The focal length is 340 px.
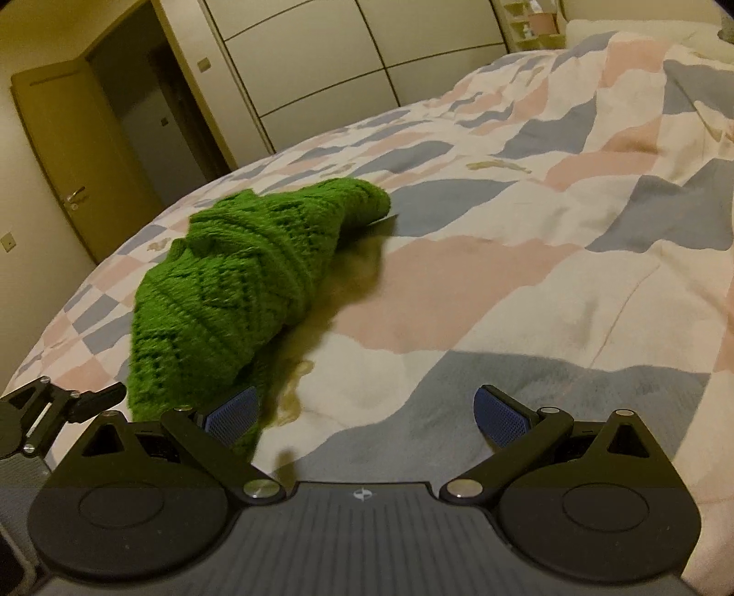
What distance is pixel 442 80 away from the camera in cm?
177.2

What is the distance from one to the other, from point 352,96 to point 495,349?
218.4 centimetres

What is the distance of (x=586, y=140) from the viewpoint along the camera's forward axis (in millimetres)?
341

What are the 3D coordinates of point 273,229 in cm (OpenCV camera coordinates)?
(-5.9, -5.2, 20.9)

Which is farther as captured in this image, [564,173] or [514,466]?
[564,173]

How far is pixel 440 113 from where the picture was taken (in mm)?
808

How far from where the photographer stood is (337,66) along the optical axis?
1.732 m

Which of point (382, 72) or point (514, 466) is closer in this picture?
point (514, 466)

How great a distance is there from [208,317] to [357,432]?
0.099m

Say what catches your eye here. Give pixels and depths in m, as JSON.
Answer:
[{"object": "patchwork duvet", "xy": [527, 256], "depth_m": 0.212}]

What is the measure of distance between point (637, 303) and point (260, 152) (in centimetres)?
236.0

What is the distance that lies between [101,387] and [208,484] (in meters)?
0.377

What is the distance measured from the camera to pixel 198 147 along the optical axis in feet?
9.957

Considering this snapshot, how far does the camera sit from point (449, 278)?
229 millimetres

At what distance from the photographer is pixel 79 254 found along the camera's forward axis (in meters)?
1.587

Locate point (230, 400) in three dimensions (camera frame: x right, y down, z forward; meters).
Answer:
(-0.045, 0.030, 0.105)

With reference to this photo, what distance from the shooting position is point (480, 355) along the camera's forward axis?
0.161 m

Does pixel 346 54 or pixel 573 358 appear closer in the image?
pixel 573 358
